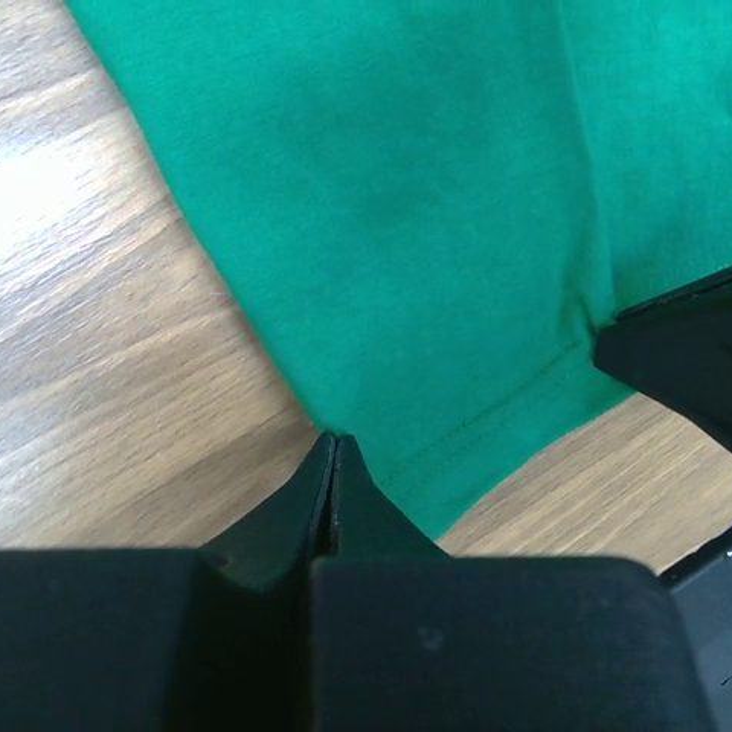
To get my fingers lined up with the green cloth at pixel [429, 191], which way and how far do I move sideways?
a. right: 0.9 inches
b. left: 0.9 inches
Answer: a
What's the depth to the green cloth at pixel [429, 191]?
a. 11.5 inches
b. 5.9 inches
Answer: b
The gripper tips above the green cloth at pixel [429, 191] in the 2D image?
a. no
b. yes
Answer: a
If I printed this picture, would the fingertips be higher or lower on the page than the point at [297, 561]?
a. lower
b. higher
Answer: b
